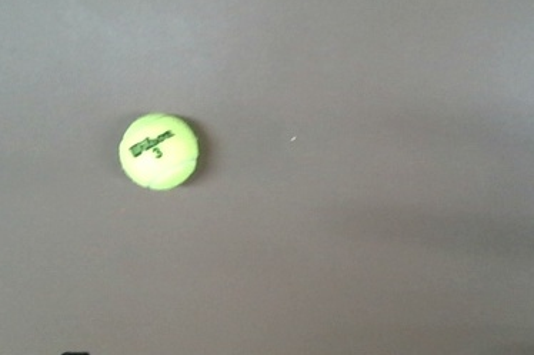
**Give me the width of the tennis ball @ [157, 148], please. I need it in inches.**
2.6

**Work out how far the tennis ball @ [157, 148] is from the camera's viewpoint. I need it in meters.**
0.474

